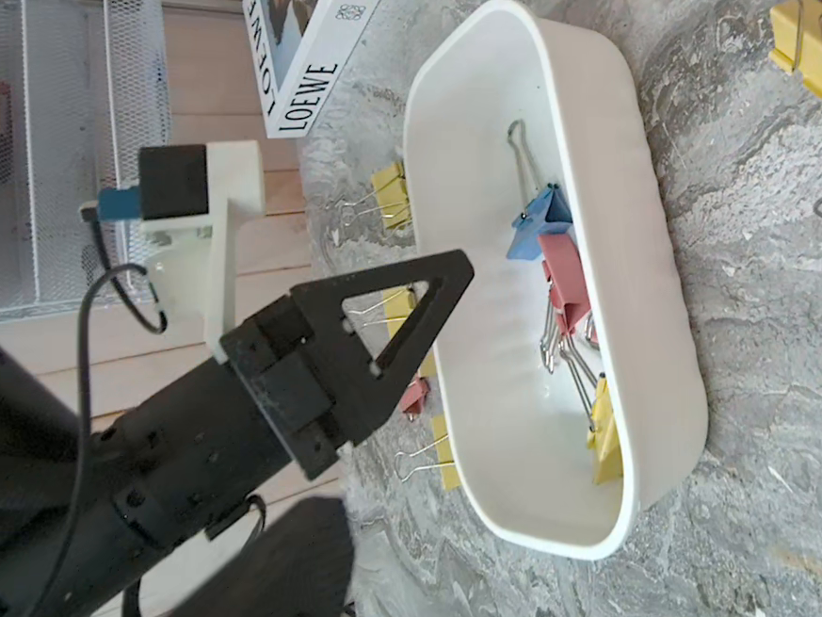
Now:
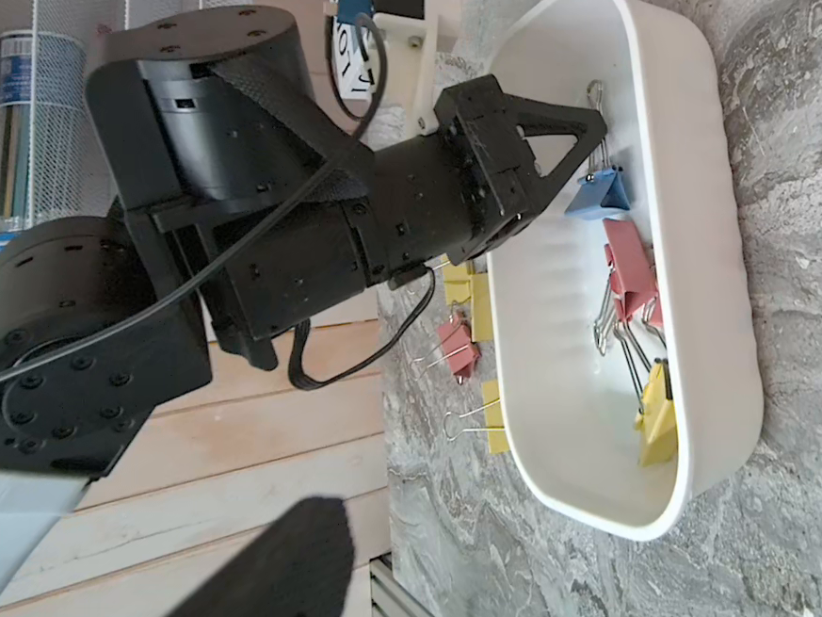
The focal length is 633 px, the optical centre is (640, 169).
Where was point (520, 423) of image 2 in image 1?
[469, 456]
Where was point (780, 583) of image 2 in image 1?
[732, 586]
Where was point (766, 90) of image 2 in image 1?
[683, 105]
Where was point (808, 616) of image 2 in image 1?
[760, 616]
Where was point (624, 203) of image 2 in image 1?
[565, 217]
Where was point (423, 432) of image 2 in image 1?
[377, 475]
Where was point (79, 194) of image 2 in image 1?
out of view
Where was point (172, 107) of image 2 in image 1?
moved
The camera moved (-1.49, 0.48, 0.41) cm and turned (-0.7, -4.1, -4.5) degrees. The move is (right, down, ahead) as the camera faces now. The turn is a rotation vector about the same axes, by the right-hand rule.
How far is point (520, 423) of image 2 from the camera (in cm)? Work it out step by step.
Same point in image 1: (469, 456)
Lens distortion: small, but non-square pixels can throw off triangulation
Estimated depth ≈ 36.6 cm
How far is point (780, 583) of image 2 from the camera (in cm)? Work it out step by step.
Same point in image 1: (732, 586)
Lens distortion: small, but non-square pixels can throw off triangulation
Estimated depth ≈ 29.6 cm
